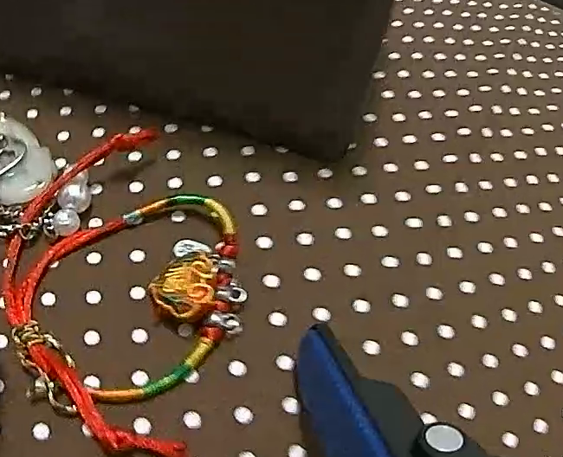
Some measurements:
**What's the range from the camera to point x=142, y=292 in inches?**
5

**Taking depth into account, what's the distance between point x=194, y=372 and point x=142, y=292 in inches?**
1

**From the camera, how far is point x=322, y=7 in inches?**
5

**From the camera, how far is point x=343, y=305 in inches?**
6

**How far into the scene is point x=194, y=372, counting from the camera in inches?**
5

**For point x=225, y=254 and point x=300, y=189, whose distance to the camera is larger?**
point x=300, y=189

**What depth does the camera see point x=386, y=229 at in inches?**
6

